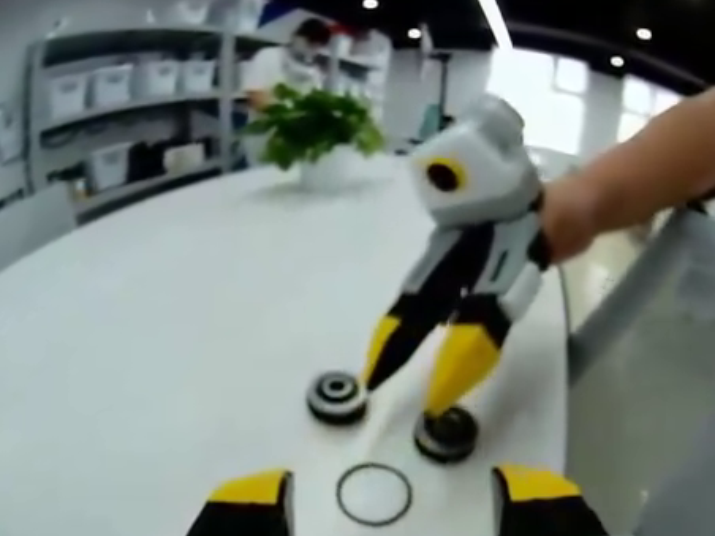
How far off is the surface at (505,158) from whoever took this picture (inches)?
7.2

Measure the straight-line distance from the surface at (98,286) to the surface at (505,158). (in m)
0.544

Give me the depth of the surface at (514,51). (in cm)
387.1

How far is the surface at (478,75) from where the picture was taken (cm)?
425.0

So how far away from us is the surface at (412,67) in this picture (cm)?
453.8

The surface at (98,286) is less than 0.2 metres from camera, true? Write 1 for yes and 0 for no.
0

